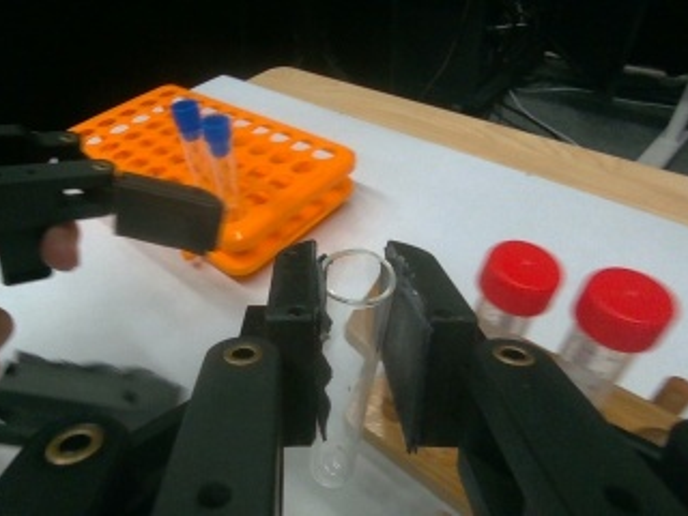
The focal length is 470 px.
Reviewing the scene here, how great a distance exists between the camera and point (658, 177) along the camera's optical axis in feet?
1.357

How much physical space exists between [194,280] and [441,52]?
139.2 cm

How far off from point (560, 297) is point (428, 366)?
0.819 feet

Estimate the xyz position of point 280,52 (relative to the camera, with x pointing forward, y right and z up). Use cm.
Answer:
(160.9, -22.3, 71.5)

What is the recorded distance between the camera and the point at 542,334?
0.907 feet

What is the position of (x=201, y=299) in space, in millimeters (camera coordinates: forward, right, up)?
(306, -96, -28)

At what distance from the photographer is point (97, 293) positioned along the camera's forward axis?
31.4cm

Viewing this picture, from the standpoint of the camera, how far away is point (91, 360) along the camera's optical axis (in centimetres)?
27.3

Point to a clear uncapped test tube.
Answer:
(345, 364)

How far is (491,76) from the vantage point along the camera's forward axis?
68.43 inches

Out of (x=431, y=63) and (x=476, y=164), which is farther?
(x=431, y=63)

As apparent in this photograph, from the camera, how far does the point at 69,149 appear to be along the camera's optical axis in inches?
7.77

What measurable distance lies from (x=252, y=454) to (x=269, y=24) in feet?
5.562

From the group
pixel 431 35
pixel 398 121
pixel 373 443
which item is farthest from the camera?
pixel 431 35

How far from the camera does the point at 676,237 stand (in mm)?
330

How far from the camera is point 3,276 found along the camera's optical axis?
0.156 metres

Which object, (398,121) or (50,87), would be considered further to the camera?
(50,87)
